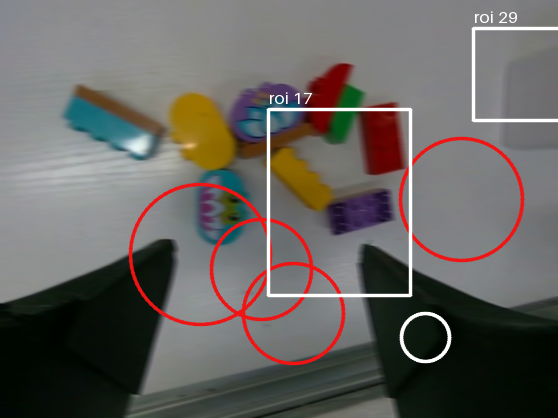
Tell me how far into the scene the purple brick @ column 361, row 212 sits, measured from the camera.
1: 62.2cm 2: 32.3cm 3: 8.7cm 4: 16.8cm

2

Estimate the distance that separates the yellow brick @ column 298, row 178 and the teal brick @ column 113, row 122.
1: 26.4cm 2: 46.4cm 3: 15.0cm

3

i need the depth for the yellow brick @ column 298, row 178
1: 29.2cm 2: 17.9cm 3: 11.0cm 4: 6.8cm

1

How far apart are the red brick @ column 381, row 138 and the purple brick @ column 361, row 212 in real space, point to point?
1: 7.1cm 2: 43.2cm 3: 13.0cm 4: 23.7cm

1

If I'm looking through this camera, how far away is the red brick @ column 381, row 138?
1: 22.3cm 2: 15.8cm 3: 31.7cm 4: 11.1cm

3

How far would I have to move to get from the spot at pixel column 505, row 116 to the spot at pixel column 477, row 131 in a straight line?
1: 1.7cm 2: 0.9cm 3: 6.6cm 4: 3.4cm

4

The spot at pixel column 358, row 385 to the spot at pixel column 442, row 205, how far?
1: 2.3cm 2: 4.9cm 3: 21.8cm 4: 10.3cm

3

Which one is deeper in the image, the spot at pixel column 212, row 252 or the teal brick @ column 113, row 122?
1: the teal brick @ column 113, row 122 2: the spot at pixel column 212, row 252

2

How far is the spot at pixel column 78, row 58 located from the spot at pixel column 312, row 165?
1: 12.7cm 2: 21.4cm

2

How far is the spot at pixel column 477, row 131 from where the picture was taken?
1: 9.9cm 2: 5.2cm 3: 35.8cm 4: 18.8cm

3

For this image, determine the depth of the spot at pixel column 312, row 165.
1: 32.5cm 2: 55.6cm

1

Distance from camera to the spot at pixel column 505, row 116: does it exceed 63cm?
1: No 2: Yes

1

